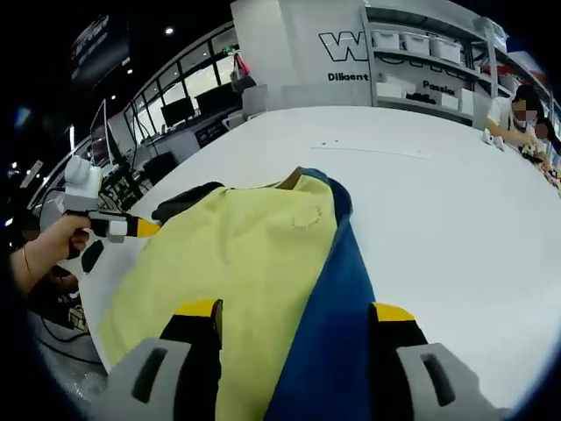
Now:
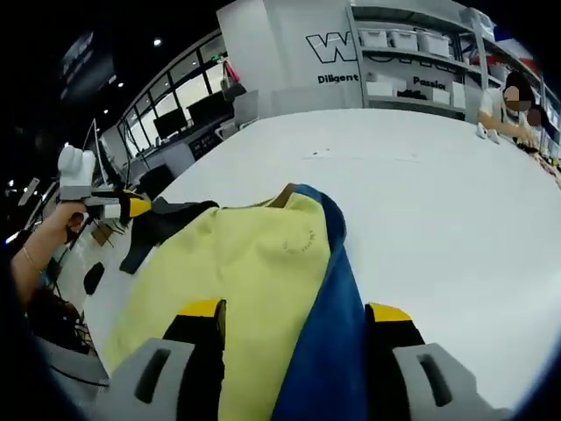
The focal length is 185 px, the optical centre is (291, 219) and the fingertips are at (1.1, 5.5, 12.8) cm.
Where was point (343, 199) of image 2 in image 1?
[350, 185]
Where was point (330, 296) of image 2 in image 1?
[336, 269]
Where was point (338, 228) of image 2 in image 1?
[345, 207]
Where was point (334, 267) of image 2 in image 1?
[340, 241]
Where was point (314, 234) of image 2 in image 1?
[321, 212]
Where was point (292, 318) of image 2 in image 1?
[297, 291]
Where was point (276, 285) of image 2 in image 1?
[282, 260]
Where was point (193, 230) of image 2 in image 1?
[199, 208]
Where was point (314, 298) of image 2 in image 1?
[320, 270]
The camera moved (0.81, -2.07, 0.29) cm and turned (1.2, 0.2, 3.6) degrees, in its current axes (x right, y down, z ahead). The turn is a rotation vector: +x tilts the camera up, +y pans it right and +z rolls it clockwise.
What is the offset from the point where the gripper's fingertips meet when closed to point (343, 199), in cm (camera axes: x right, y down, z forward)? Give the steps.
Same point in image 1: (350, 185)
Lens distortion: small
Corrected for the turn = (350, 185) rotated by (-1.2, -0.2, -3.6) degrees = (347, 185)
Disparity in y = 185 − 199 = -14 px
Pixels from centre = 185 − 219 = -34 px
Depth = (focal length × move down − pixels from centre × move ahead) ÷ disparity = (185 × (-2.07) − (-34) × 0.29) ÷ (-14) = (-382.95 − (-9.86)) ÷ (-14) = -373.09 ÷ (-14) = 26.6 cm
Right of the camera ≈ 7.7 cm
Down from the camera ≈ -3.0 cm
Offset = (right, down, depth) − fingertips = (7.7, -3.0, 26.6) − (1.1, 5.5, 12.8) = (6.6, -8.5, 13.8) cm
If I closed now, would that point be between the fingertips? no
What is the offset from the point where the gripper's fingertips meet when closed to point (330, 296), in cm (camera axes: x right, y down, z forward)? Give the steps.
Same point in image 1: (336, 269)
Lens distortion: too large to triangulate
Depth ≈ 13.7 cm
Right of the camera ≈ 3.2 cm
Down from the camera ≈ 6.2 cm
Offset = (right, down, depth) − fingertips = (3.2, 6.2, 13.7) − (1.1, 5.5, 12.8) = (2.1, 0.7, 0.9) cm
If I closed now, would that point be between the fingertips? maybe
